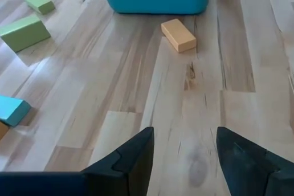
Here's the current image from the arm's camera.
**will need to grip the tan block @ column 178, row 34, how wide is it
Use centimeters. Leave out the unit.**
3.3

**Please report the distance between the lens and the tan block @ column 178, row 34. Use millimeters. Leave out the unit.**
273

